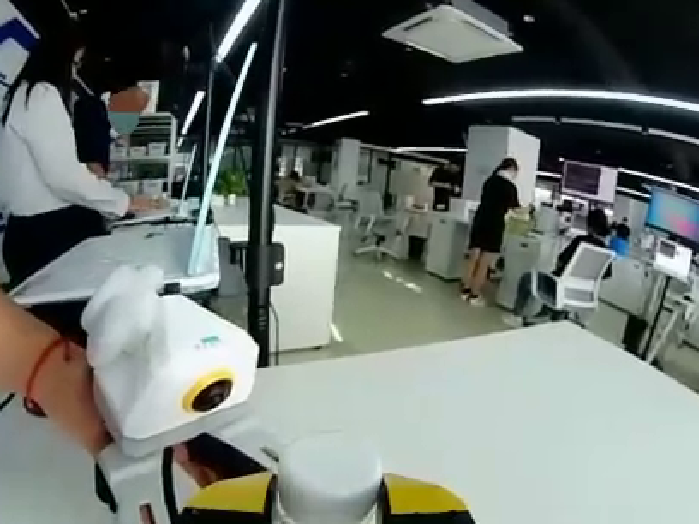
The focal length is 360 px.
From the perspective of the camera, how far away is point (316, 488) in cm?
8.7

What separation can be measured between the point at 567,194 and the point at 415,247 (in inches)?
92.28

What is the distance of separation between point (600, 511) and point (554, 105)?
18.824 feet

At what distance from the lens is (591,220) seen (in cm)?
237.8

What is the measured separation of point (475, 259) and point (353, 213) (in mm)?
2194

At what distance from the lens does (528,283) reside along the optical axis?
2957 millimetres

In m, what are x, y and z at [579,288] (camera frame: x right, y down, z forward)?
(1.815, 0.137, 2.435)

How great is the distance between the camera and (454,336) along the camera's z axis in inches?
101.43

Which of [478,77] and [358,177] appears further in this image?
[358,177]

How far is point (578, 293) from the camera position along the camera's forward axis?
2447 millimetres

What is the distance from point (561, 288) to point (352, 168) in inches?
145.84

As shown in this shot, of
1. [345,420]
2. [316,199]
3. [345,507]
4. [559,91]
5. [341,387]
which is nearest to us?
[345,507]

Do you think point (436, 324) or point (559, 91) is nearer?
point (436, 324)

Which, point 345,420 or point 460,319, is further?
point 460,319

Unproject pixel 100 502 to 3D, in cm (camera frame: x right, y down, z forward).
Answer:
(-21.0, 19.5, 19.9)

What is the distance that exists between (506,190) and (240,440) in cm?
345.4

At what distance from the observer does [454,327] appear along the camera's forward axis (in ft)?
9.017

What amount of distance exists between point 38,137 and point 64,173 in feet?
0.428

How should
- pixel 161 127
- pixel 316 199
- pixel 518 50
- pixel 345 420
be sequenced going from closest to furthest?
1. pixel 345 420
2. pixel 518 50
3. pixel 161 127
4. pixel 316 199

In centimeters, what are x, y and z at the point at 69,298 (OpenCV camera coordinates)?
(-28.5, 2.6, 28.9)

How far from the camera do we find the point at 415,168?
17.698 ft

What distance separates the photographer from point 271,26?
0.445m

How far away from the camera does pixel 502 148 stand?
16.735ft
